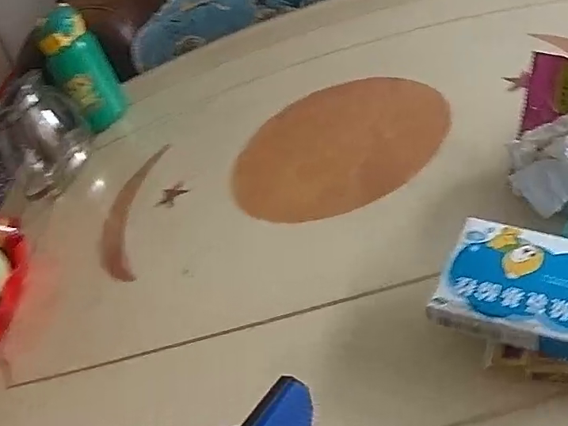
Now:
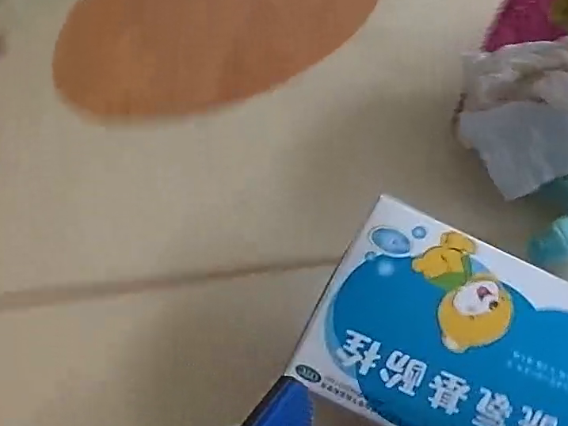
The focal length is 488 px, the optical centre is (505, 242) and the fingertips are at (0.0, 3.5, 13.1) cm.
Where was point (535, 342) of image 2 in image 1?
[556, 269]
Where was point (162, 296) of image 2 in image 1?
[349, 306]
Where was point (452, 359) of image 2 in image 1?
[512, 282]
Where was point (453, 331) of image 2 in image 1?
[511, 270]
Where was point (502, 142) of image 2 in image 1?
[534, 185]
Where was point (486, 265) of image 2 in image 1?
[526, 239]
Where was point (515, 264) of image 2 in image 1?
[543, 236]
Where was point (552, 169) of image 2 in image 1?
[566, 193]
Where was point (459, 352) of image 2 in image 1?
[516, 278]
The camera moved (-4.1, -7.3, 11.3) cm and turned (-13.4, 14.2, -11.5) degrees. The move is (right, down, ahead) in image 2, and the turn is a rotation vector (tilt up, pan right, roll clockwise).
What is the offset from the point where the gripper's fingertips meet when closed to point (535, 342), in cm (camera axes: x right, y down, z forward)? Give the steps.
In image 1: (556, 269)
Lens distortion: small
Corrected for the turn = (556, 269) rotated by (13.4, -14.2, 11.5) degrees = (440, 151)
Shift in y = 151 - 342 = -191 px
Pixels from centre = 151 - 242 = -91 px
Depth = (focal length × move down - pixels from centre × move ahead) / shift = (488 × (-7.3) - (-91) × 11.3) / (-191) = (-3562.4 - (-1028.3)) / (-191) = -2534.1 / (-191) = 13.3 cm
Right of the camera = (x - centre x) × depth / focal length = (535 - 505) × 13.3 / 488 = 0.8 cm
Down from the camera = (y - centre y) × depth / focal length = (342 - 242) × 13.3 / 488 = 2.7 cm
From the fingertips = (right, down, depth) - fingertips = (0.8, 2.7, 13.3) - (0.0, 3.5, 13.1) = (0.8, -0.8, 0.2) cm
Would the fingertips close on that exact spot? yes
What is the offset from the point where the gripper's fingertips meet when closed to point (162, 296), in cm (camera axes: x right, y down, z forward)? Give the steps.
In image 1: (349, 306)
Lens distortion: noticeable, but triangulation still works here
Corrected for the turn = (349, 306) rotated by (13.4, -14.2, 11.5) degrees = (201, 142)
Shift in y = 142 - 296 = -154 px
Pixels from centre = 142 - 242 = -100 px
Depth = (focal length × move down - pixels from centre × move ahead) / shift = (488 × (-7.3) - (-100) × 11.3) / (-154) = (-3562.4 - (-1130)) / (-154) = -2432.4 / (-154) = 15.8 cm
Right of the camera ≈ -13.6 cm
Down from the camera ≈ 2.1 cm
From the fingertips = (right, down, depth) - fingertips = (-13.6, 2.1, 15.8) - (0.0, 3.5, 13.1) = (-13.6, -1.4, 2.7) cm
Would the fingertips close on that exact spot? no
